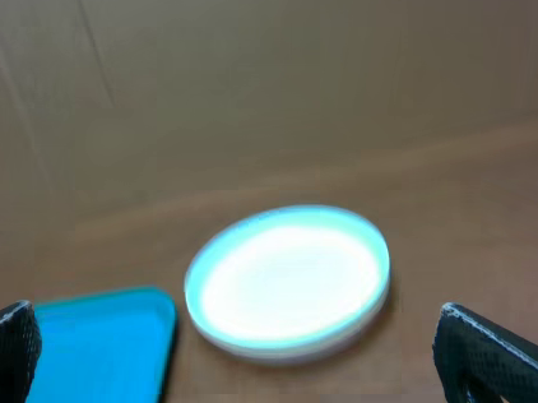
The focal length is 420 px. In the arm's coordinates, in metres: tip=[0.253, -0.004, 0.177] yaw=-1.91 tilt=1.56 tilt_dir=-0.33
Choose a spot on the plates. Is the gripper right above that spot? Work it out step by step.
Plates: at (286, 279)
Going straight down, the gripper lands: below the image
Error right in the image: about 0.002 m
Error up in the image: about 0.241 m
Image right, in the arm's axes = (cos(yaw), sin(yaw)) = (cos(-1.91), sin(-1.91)) = (-0.333, -0.943)
Image up, in the arm's axes = (-sin(yaw), cos(yaw)) = (0.943, -0.333)
Move = error right * image right + error up * image up = 0.002 * (-0.333, -0.943) + 0.241 * (0.943, -0.333) = (0.227, -0.082) m
New position = tip + move = (0.253, -0.004) + (0.227, -0.082) = (0.480, -0.086) m
Distance to move = sqrt(0.227^2 + (-0.082)^2) = 0.241 m
Lined up (within 0.02 m)? 0.241 >= 0.02, so no
